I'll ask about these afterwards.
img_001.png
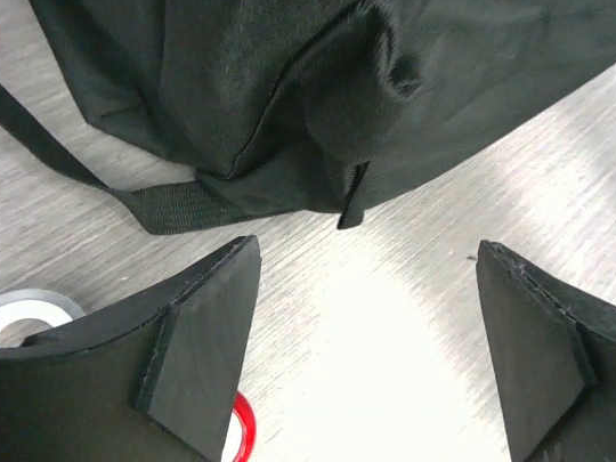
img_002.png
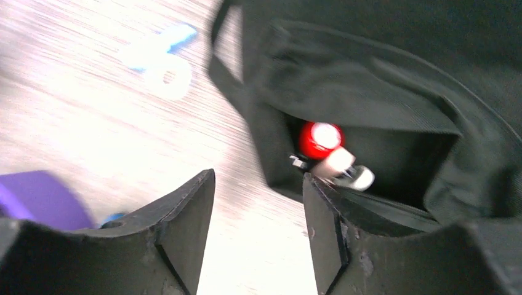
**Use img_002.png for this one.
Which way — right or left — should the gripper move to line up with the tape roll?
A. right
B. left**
B

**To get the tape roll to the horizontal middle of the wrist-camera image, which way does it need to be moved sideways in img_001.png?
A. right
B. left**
A

